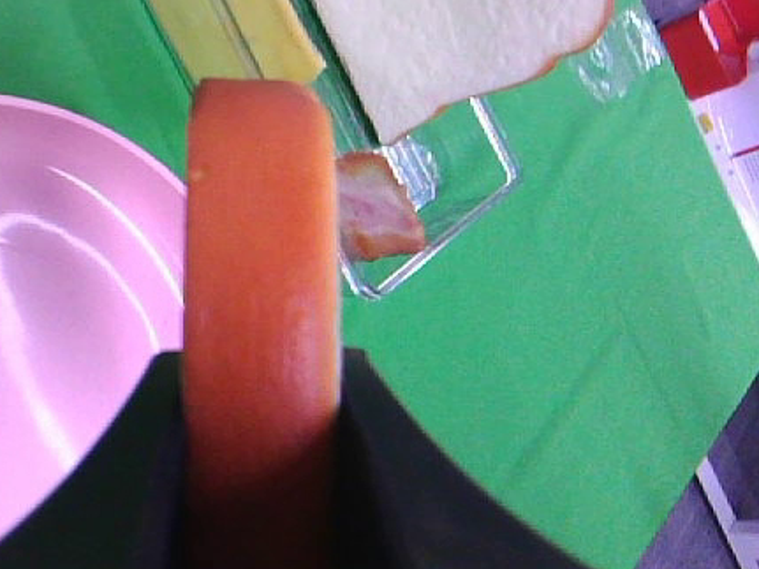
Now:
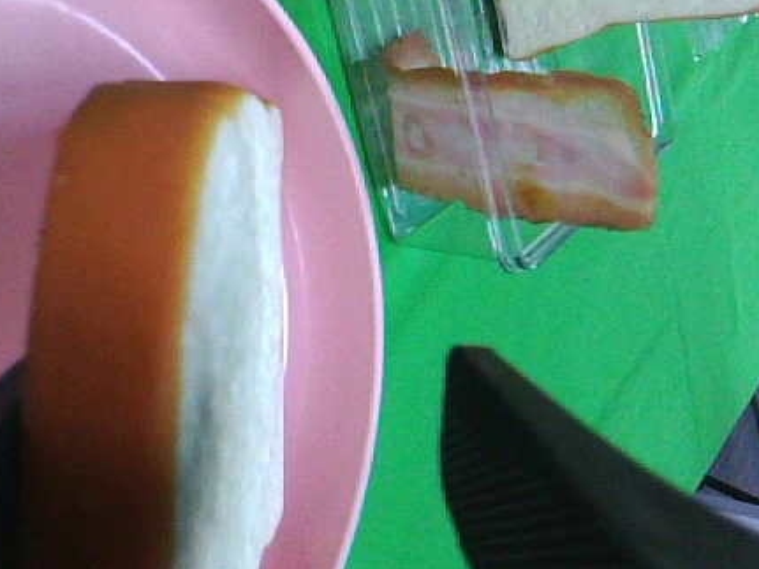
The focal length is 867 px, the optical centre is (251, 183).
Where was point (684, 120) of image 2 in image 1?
[594, 158]
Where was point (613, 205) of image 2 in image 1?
[402, 237]
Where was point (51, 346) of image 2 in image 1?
moved
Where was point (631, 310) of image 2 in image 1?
[567, 327]
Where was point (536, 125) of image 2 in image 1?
[348, 194]
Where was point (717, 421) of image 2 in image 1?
[700, 418]
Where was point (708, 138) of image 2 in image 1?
[630, 171]
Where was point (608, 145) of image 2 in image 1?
[385, 198]
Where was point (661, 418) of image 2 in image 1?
[624, 418]
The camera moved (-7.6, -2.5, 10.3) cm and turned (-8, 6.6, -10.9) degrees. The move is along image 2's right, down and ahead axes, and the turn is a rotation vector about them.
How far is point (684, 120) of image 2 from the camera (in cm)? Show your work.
In image 1: (594, 158)
Lens distortion: small
With the camera's turn undone = (594, 158) rotated by (8, -6.6, 10.9) degrees = (496, 94)
Disparity in x = 496 - 684 = -188 px
Pixels from centre = 496 - 251 = 245 px
Depth = (focal length * move right - pixels from centre * move ahead) / disparity = (867 * (-7.6) - 245 * 10.3) / (-188) = (-6589.2 - 2523.5) / (-188) = -9112.7 / (-188) = 48.5 cm
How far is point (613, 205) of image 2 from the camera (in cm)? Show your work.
In image 1: (402, 237)
Lens distortion: small
With the camera's turn undone = (402, 237) rotated by (8, -6.6, 10.9) degrees = (300, 134)
Disparity in x = 300 - 613 = -313 px
Pixels from centre = 300 - 251 = 49 px
Depth = (focal length * move right - pixels from centre * move ahead) / disparity = (867 * (-7.6) - 49 * 10.3) / (-313) = (-6589.2 - 504.7) / (-313) = -7093.9 / (-313) = 22.7 cm
